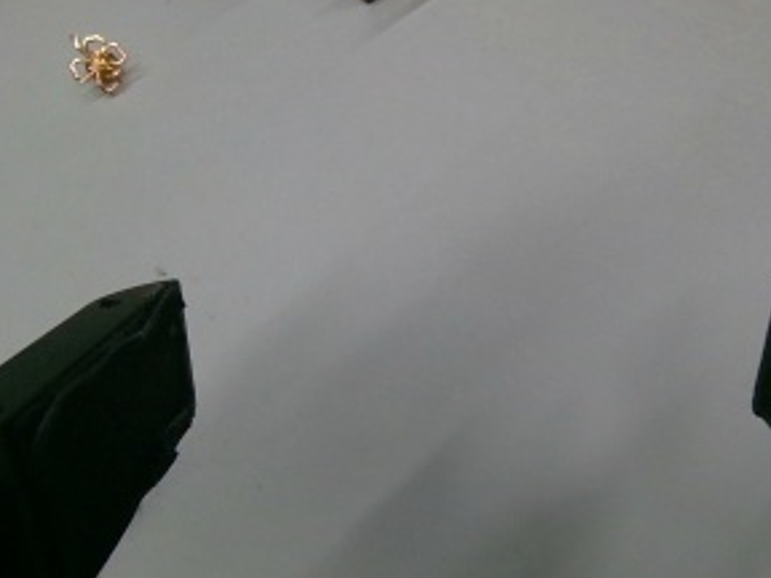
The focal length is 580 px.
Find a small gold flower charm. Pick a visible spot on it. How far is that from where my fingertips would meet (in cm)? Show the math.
Where the fingertips would meet: at (483, 305), depth ≈ 11.2 cm
Small gold flower charm: at (97, 68), depth ≈ 20.3 cm
Forward = object depth − fingertip depth = 20.3 − 11.2 = 9.1 cm
Right of the fingertips ≈ -12.7 cm
Down from the fingertips ≈ -8.2 cm
Total distance = √(forward² + right² + down²) = √(9.1² + (-12.7)² + (-8.2)²) = 17.6 cm
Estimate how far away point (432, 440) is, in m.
0.144
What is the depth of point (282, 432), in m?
0.148
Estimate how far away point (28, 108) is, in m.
0.208
